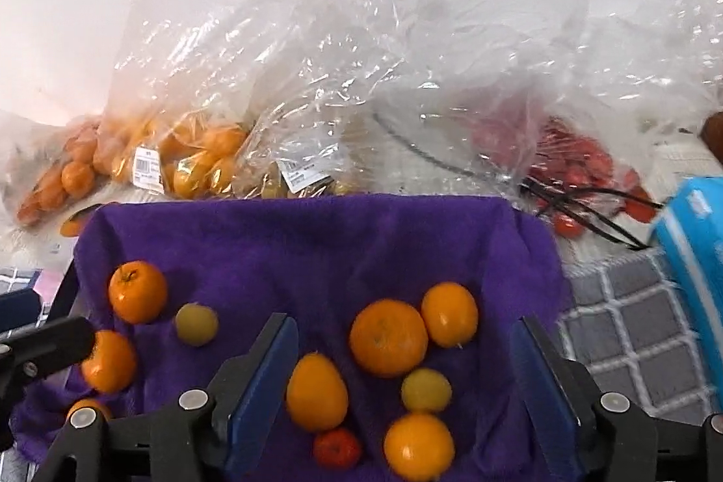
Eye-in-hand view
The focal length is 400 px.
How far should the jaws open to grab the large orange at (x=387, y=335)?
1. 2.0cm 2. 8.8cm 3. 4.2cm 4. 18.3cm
3.

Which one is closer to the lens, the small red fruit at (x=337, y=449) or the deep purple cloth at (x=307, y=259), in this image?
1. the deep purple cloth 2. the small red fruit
2.

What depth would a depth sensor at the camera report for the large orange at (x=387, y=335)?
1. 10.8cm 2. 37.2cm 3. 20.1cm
3.

